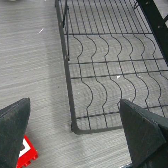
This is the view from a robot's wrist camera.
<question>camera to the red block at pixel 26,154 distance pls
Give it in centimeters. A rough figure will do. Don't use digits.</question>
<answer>Twenty-six centimetres</answer>
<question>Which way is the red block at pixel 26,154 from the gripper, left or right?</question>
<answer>Left</answer>
